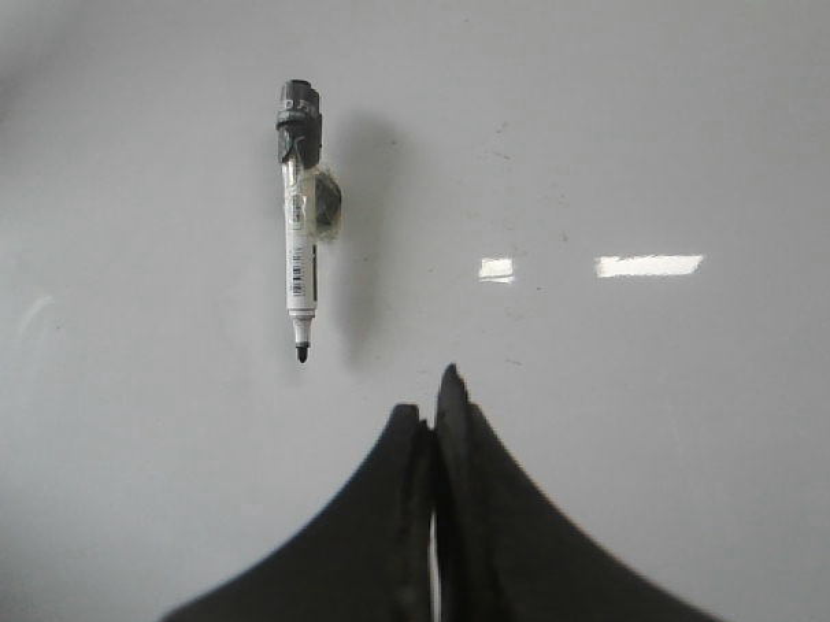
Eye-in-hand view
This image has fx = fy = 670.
If the gripper were to line up with the black-capped white marker, would it shift left or right? Tell me briefly. Left, that's it.
how far r the fingers from the board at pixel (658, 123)
Tell me briefly. Around 29.5 cm to the board.
What is the projected distance from the fingertips to the black-capped white marker along the approach direction? Tell me briefly. Roughly 22.9 cm.
